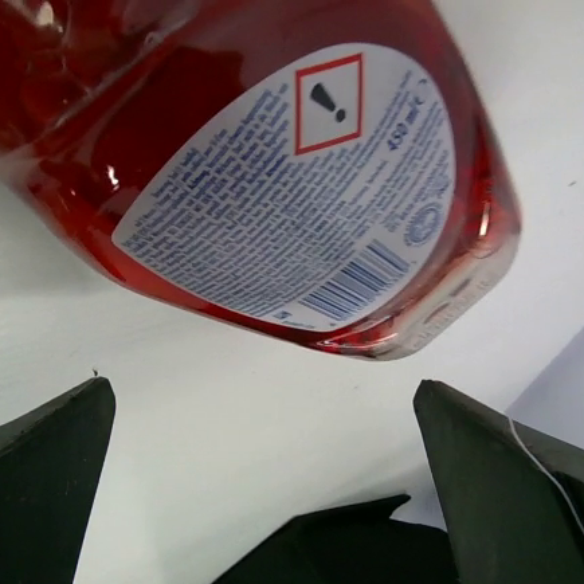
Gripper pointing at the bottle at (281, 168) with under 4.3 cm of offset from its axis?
Nope.
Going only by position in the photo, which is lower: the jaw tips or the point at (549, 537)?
The point at (549, 537).
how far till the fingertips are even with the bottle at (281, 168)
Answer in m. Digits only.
0.010
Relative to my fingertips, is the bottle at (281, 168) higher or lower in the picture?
Higher.
